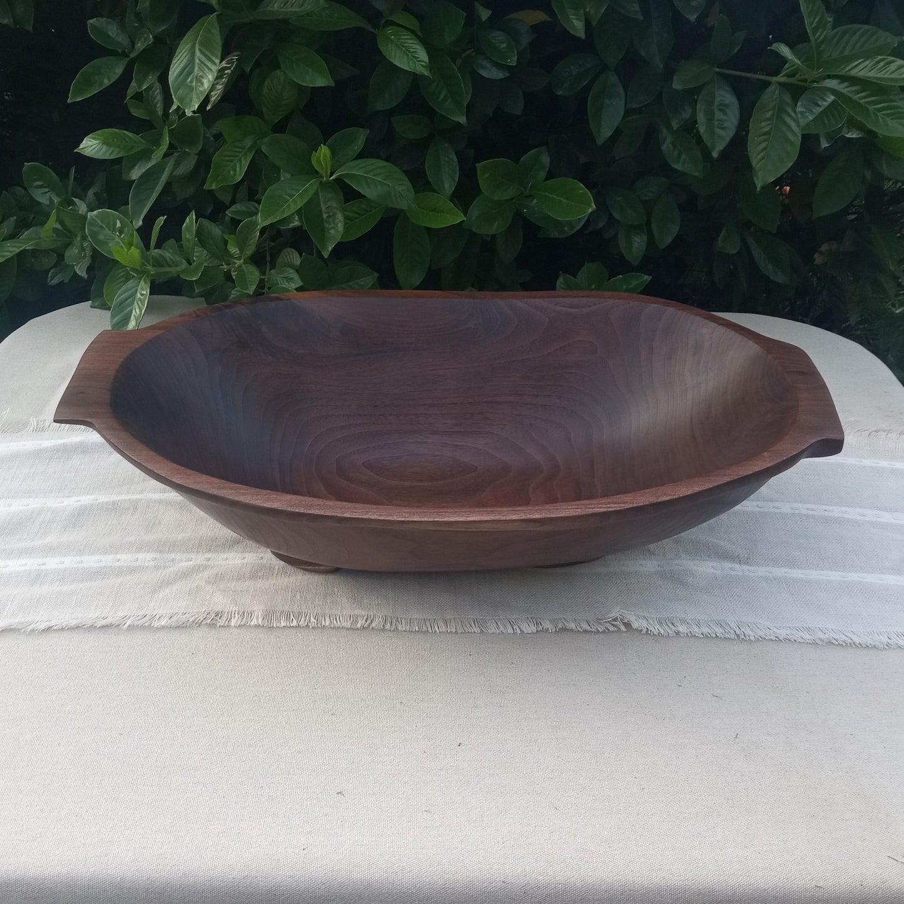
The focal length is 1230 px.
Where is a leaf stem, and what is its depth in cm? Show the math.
Position in the image: (762, 77)
Endpoints: (715, 69), (808, 83)
Apparent size = √((808 - 715)² + (83 - 69)²) = 94 px
Actual size ≈ 8.4 cm
Depth = focal length · actual size / apparent size = 1230 · 8.4 / 94 = 109.9 cm
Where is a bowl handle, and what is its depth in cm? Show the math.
Position in the image: (97, 376)
Endpoints: (66, 423), (146, 326)
Apparent size = √((146 - 66)² + (423 - 326)²) = 126 px
Actual size ≈ 8.8 cm
Depth = focal length · actual size / apparent size = 1230 · 8.8 / 126 = 85.9 cm
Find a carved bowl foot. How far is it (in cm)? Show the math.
Position in the image: (304, 564)
Endpoints: (270, 552), (337, 570)
Apparent size = √((337 - 270)² + (570 - 552)²) = 69 px
Actual size ≈ 5.2 cm
Depth = focal length · actual size / apparent size = 1230 · 5.2 / 69 = 92.7 cm
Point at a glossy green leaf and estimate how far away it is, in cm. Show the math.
Position in the image: (773, 135)
Endpoints: (764, 184), (779, 85)
Apparent size = √((779 - 764)² + (184 - 85)²) = 100 px
Actual size ≈ 8.8 cm
Depth = focal length · actual size / apparent size = 1230 · 8.8 / 100 = 108.2 cm
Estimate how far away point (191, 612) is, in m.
0.89
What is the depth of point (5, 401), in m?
1.14
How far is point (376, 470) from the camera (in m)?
1.00
